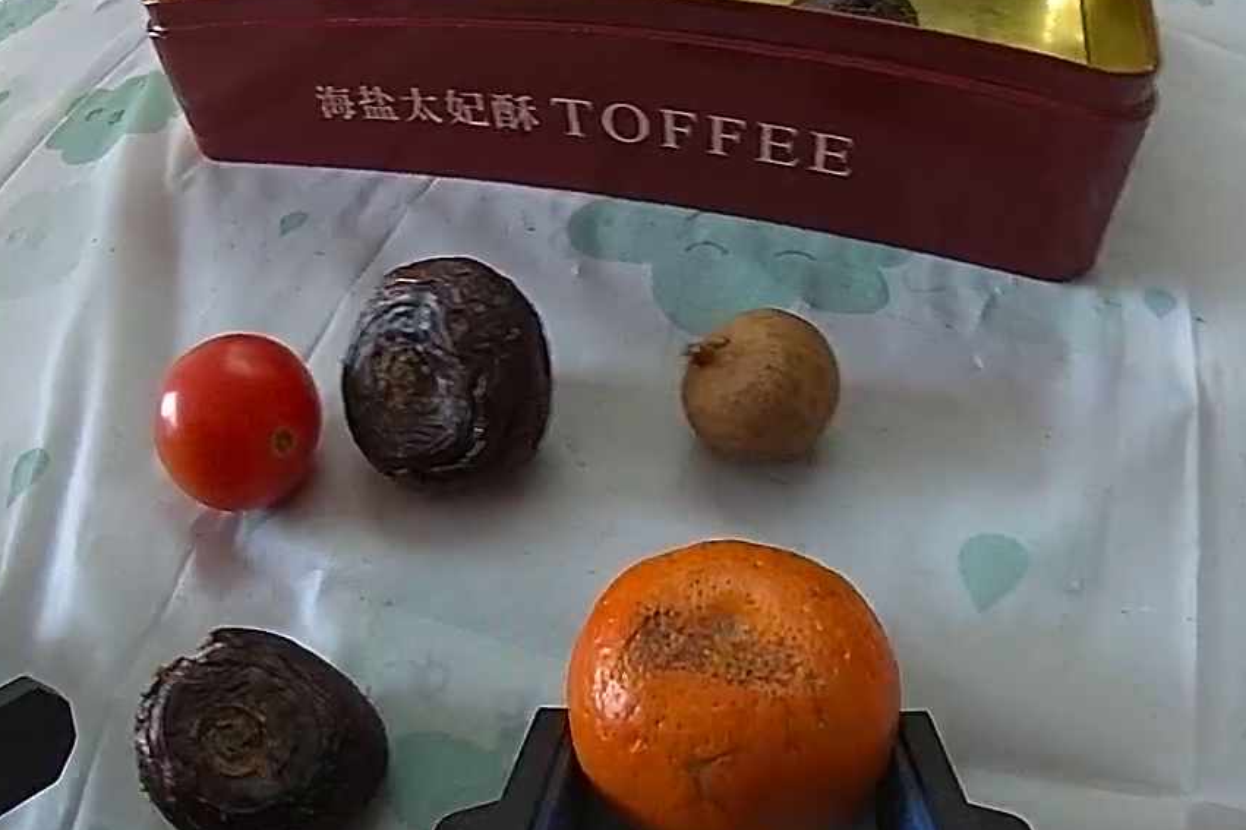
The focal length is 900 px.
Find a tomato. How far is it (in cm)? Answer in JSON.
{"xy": [234, 401], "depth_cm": 13.2}
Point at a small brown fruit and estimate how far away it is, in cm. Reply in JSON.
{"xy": [763, 381], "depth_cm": 13.7}
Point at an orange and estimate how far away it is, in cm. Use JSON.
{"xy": [731, 685], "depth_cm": 9.9}
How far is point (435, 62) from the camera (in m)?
0.164
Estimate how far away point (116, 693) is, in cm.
12.9
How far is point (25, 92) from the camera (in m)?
0.237
